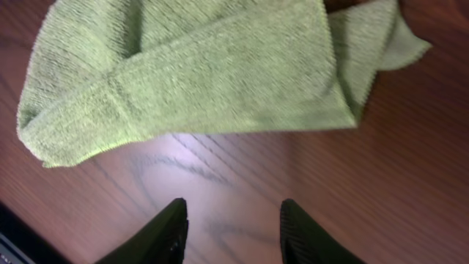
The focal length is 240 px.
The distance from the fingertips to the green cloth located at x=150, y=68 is 114 millimeters.
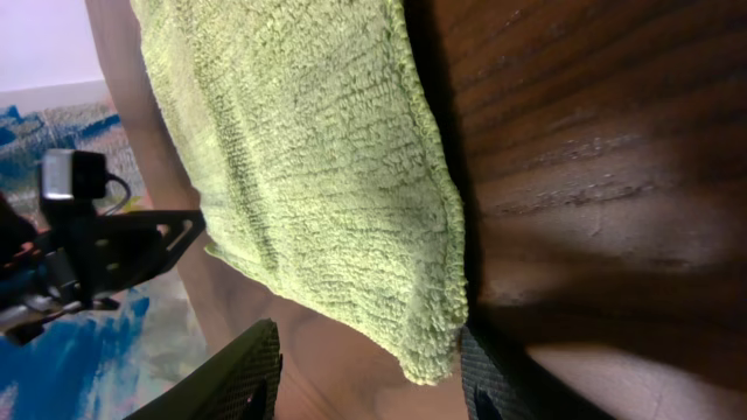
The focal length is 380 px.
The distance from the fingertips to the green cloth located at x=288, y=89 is 83 millimeters.
